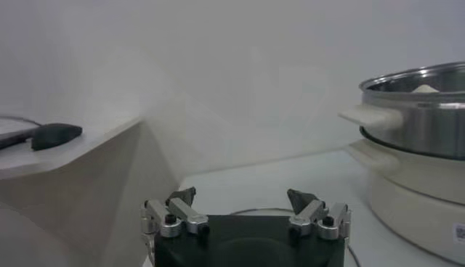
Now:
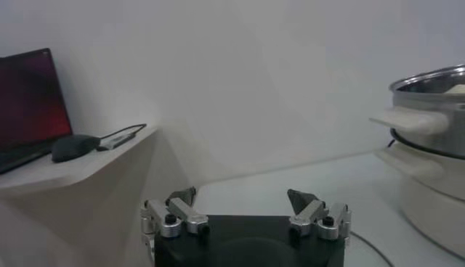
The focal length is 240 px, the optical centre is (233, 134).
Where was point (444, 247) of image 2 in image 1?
[399, 234]
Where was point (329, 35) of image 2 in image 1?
[310, 34]
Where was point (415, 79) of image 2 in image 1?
[384, 79]
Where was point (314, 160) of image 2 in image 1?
[294, 155]
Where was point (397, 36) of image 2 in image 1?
[374, 38]
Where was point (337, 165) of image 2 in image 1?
[314, 160]
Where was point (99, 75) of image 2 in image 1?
[83, 64]
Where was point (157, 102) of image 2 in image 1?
[141, 94]
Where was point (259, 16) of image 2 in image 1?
[243, 12]
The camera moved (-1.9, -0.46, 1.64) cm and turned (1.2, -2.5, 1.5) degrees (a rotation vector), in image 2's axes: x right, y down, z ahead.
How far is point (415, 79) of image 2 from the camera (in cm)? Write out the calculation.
Match in image 1: (384, 79)
Lens distortion: small
Without the rotation = (384, 79) rotated by (-1.2, 2.5, -1.5) degrees = (397, 79)
Shift in x = 397 - 415 = -18 px
Pixels from centre = 397 - 233 = 164 px
Depth = (focal length · move right - pixels from centre · move ahead) / shift = (240 · (-1.9) - 164 · 1.64) / (-18) = (-456 - 268.96) / (-18) = -724.96 / (-18) = 40.3 cm
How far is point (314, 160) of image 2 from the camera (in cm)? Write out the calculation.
Match in image 1: (294, 155)
Lens distortion: small
Without the rotation = (294, 155) rotated by (-1.2, 2.5, -1.5) degrees = (306, 159)
Shift in x = 306 - 314 = -8 px, too small to triangulate
Estimated depth ≈ 65.2 cm
